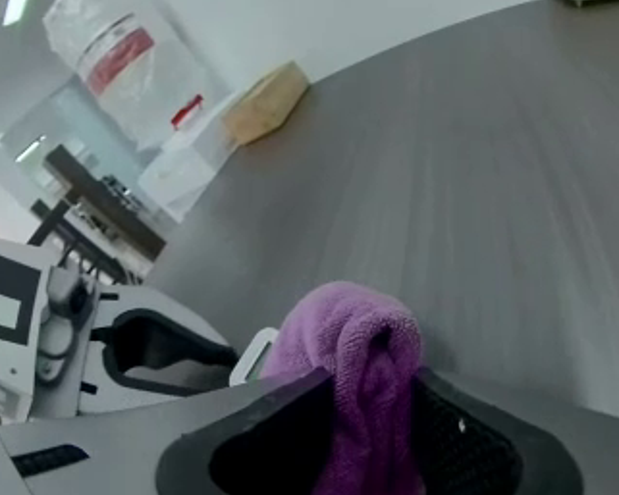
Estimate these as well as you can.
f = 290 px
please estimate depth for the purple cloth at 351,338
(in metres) approximately 0.104 m
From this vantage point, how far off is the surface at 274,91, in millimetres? approximately 595 mm
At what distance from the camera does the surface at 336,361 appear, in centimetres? approximately 10.7 cm
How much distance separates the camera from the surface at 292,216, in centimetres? approximately 32.5 cm
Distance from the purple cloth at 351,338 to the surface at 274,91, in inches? approximately 24.6 in
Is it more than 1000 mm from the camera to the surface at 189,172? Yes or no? no
